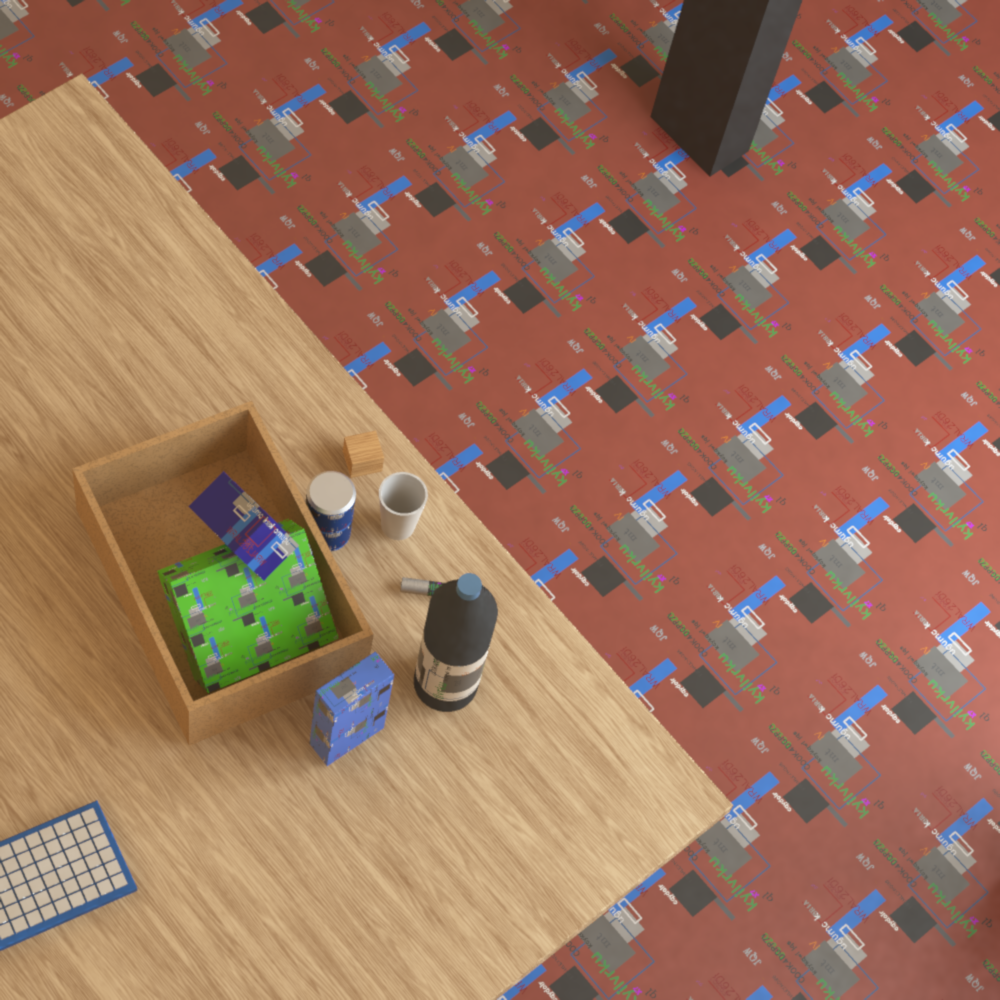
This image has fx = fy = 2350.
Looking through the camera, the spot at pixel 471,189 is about fourteen feet away.
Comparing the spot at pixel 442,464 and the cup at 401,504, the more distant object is the spot at pixel 442,464.
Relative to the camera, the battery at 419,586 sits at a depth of eleven feet.
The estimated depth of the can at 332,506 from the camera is ten feet.
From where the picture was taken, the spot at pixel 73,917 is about ten feet away.
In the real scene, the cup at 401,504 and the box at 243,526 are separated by one foot, point to point.
